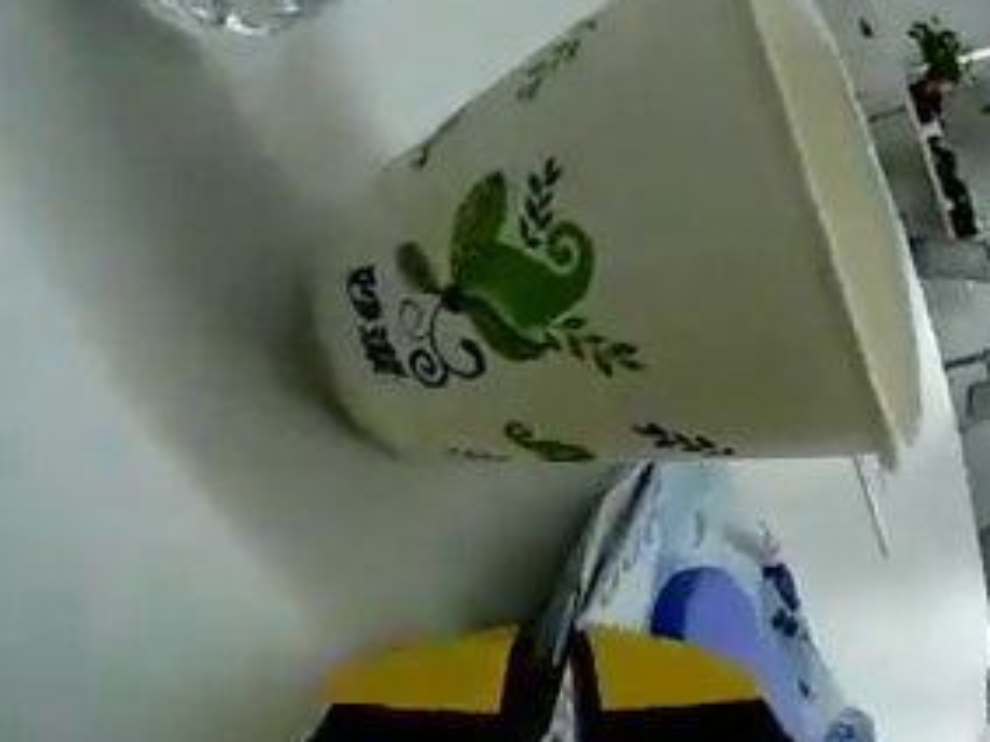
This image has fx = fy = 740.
the paper cup breadth: 0.057 m.
lens-to-paper cup distance: 0.076 m.
